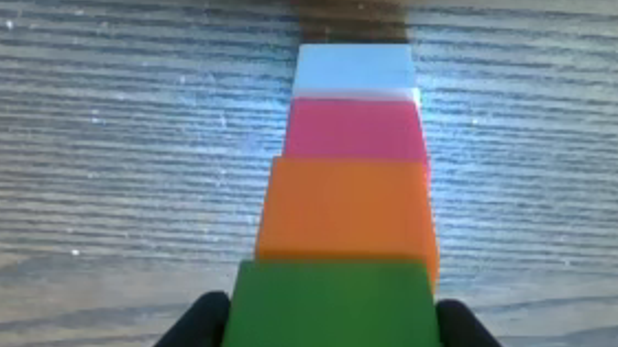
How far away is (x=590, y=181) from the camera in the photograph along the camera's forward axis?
0.598 feet

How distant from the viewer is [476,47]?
166 millimetres

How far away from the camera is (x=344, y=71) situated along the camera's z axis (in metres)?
0.153

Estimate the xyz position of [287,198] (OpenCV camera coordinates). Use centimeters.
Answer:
(-0.3, 0.4, 11.1)

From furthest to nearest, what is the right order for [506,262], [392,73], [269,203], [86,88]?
1. [506,262]
2. [86,88]
3. [392,73]
4. [269,203]

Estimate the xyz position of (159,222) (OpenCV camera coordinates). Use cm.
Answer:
(-3.9, 1.3, 19.4)

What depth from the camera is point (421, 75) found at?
0.170 meters

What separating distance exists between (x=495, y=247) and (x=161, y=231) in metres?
0.089

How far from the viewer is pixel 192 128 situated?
18.0 cm

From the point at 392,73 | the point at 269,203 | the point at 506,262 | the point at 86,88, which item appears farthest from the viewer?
the point at 506,262

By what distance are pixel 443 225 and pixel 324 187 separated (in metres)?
0.085

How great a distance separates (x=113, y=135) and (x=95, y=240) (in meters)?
0.033

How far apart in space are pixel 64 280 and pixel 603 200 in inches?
5.78

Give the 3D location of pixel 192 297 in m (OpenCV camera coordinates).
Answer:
(-0.032, 0.034, 0.206)

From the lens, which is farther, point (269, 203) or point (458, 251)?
point (458, 251)

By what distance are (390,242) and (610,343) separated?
0.450ft

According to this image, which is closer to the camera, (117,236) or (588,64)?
(588,64)

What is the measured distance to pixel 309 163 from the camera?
119 millimetres

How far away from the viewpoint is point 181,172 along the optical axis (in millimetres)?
186

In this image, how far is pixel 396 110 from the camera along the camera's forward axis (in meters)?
0.136

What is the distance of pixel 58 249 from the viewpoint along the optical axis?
7.85 inches

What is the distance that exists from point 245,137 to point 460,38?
58 millimetres

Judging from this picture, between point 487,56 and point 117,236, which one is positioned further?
point 117,236
